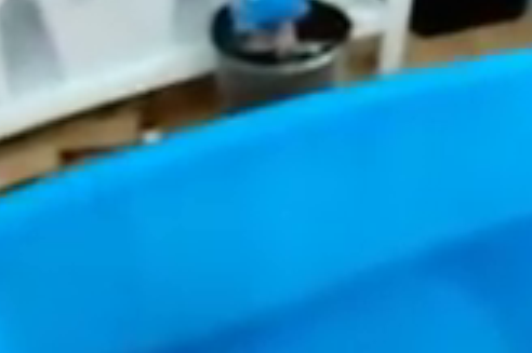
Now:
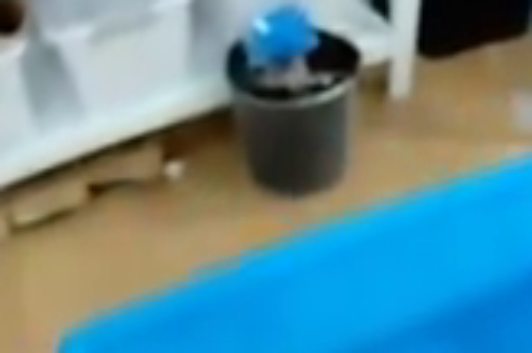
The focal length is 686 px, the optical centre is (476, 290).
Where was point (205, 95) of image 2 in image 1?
[188, 61]
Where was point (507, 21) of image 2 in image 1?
[503, 3]
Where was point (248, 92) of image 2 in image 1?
[233, 56]
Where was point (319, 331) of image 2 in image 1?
[302, 242]
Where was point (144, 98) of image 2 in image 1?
[124, 61]
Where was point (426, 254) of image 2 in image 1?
[451, 145]
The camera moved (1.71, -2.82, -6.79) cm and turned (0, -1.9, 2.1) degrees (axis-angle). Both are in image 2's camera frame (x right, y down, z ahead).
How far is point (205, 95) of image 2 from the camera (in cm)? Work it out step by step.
Match in image 1: (188, 61)
Lens distortion: too large to triangulate
Depth ~ 122.6 cm
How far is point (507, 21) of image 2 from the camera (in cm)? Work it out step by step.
Match in image 1: (503, 3)
Lens distortion: too large to triangulate
Depth ~ 170.4 cm
